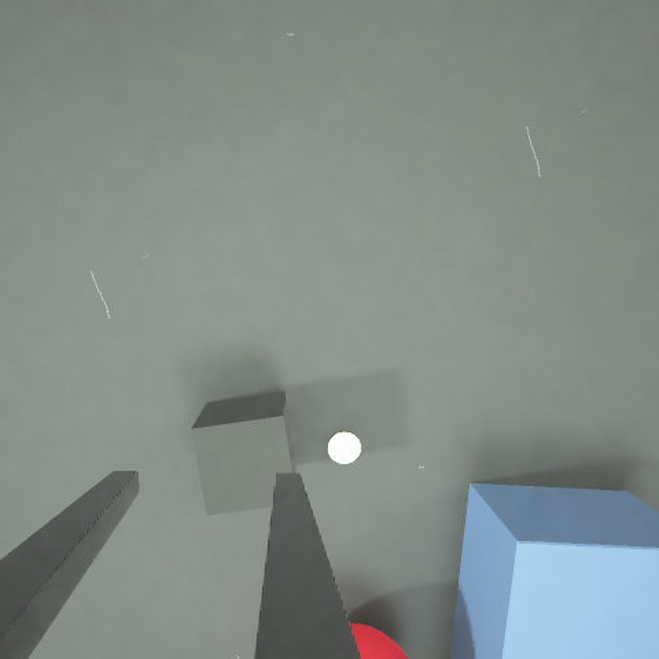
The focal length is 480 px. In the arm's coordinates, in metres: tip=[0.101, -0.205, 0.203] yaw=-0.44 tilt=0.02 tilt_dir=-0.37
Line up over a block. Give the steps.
Block: at (242, 451)
Going straight down, the gripper lands at: (256, 351)
Error right in the image ≈ -0.003 m
Error up in the image ≈ -0.040 m
Image right, in the arm's axes = (cos(yaw), sin(yaw)) = (cos(-0.44), sin(-0.44)) = (0.905, -0.426)
Image up, in the arm's axes = (-sin(yaw), cos(yaw)) = (0.426, 0.905)
Move = error right × image right + error up × image up = -0.003 × (0.905, -0.426) + (-0.040) × (0.426, 0.905) = (-0.020, -0.035) m
New position = tip + move = (0.101, -0.205) + (-0.020, -0.035) = (0.081, -0.240) m
Length of the move = √((-0.020)² + (-0.035)²) = 0.040 m
Lined up before moving (within 0.02 m)? 0.040 ≥ 0.02, so no
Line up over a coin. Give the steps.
Coin: at (343, 446)
Going straight down, the gripper lands at: (256, 351)
Error right in the image ≈ 0.050 m
Error up in the image ≈ -0.055 m
Image right, in the arm's axes = (cos(yaw), sin(yaw)) = (cos(-0.44), sin(-0.44)) = (0.905, -0.426)
Image up, in the arm's axes = (-sin(yaw), cos(yaw)) = (0.426, 0.905)
Move = error right × image right + error up × image up = 0.050 × (0.905, -0.426) + (-0.055) × (0.426, 0.905) = (0.022, -0.071) m
New position = tip + move = (0.101, -0.205) + (0.022, -0.071) = (0.123, -0.276) m
Length of the move = √(0.022² + (-0.071)²) = 0.074 m
Lined up before moving (within 0.02 m)? 0.074 ≥ 0.02, so no
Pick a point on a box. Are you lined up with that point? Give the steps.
Box: at (577, 577)
Going straight down, the gripper lands at: (256, 351)
Error right in the image ≈ 0.153 m
Error up in the image ≈ -0.094 m
Image right, in the arm's axes = (cos(yaw), sin(yaw)) = (cos(-0.44), sin(-0.44)) = (0.905, -0.426)
Image up, in the arm's axes = (-sin(yaw), cos(yaw)) = (0.426, 0.905)
Move = error right × image right + error up × image up = 0.153 × (0.905, -0.426) + (-0.094) × (0.426, 0.905) = (0.098, -0.150) m
New position = tip + move = (0.101, -0.205) + (0.098, -0.150) = (0.199, -0.355) m
Length of the move = √(0.098² + (-0.150)²) = 0.179 m
Lined up (within 0.02 m)? 0.179 ≥ 0.02, so no
